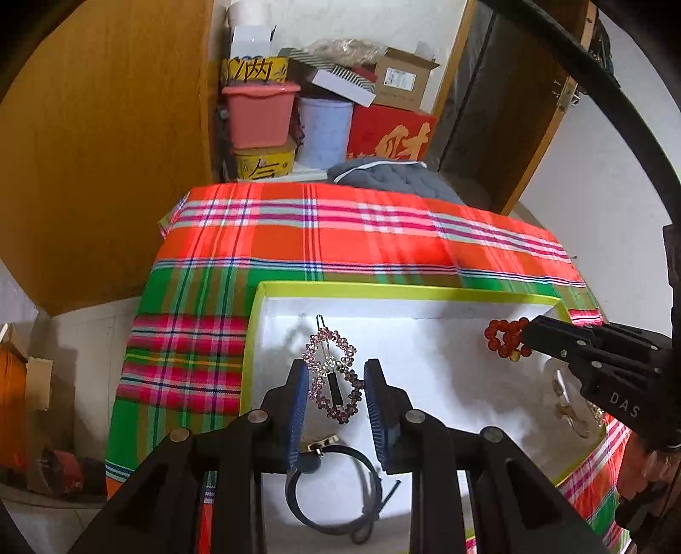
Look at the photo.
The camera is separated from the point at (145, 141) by 0.34 m.
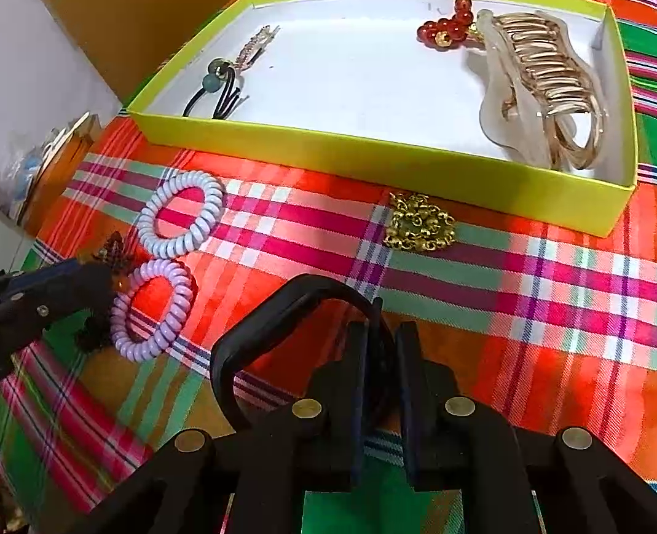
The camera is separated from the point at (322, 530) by 0.11 m.
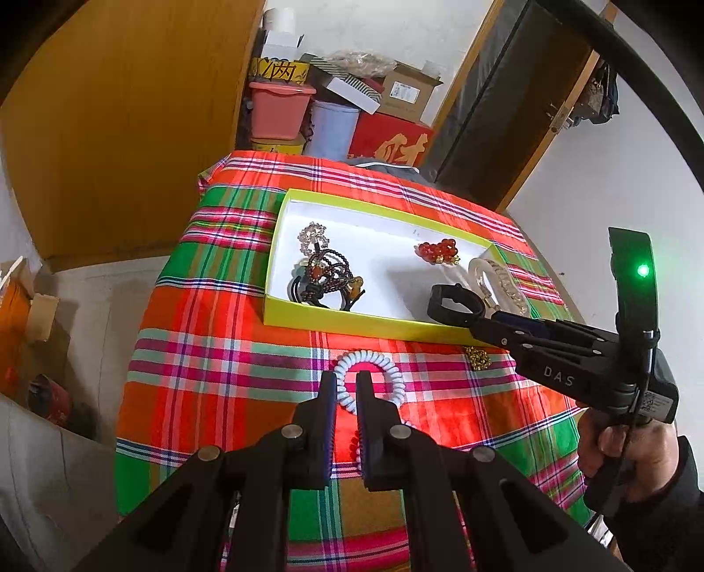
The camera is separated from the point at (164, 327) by 0.17 m.
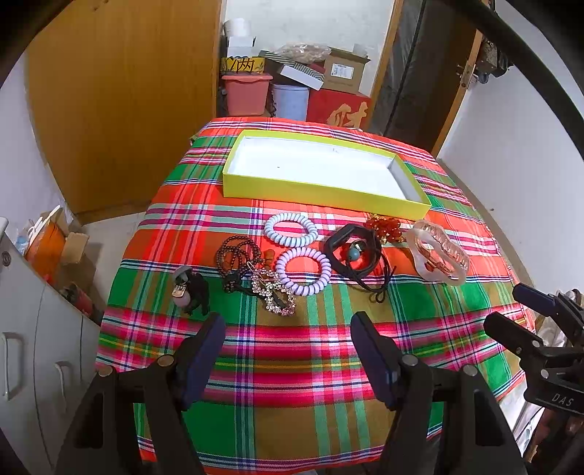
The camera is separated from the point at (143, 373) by 0.07 m.
